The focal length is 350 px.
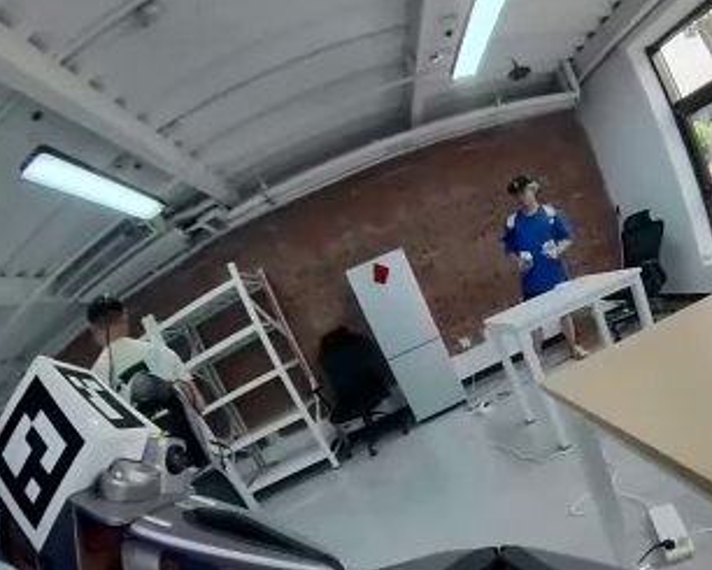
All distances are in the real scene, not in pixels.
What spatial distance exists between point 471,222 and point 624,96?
196.6 centimetres

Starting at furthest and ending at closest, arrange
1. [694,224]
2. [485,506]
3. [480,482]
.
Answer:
1. [694,224]
2. [480,482]
3. [485,506]

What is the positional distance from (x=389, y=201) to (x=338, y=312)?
3.921 feet

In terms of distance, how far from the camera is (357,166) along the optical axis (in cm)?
338.5

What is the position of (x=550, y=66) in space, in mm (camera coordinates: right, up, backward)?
(1725, 2369, -3115)

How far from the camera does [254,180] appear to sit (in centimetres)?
372.0

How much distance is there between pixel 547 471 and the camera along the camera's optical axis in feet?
4.35

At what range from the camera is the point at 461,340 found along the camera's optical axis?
135.30 inches

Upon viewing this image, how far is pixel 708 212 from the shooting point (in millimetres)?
2183

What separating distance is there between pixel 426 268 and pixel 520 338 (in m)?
2.08

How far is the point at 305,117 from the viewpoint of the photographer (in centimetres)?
301.2

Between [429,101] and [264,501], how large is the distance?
3.99 meters

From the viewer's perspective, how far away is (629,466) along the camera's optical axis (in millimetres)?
1012

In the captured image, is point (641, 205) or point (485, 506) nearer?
point (485, 506)

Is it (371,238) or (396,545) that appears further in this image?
(371,238)

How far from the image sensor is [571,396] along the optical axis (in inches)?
20.44

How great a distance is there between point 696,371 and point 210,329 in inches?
150.89

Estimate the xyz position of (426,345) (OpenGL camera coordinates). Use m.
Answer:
(0.577, -0.499, -2.927)

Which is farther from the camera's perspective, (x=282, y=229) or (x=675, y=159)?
(x=282, y=229)

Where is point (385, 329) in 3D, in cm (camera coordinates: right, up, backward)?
(23.0, -35.9, -296.7)

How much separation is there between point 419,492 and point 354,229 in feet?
8.33

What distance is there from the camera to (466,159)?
3.55 metres

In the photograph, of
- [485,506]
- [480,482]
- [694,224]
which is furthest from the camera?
[694,224]
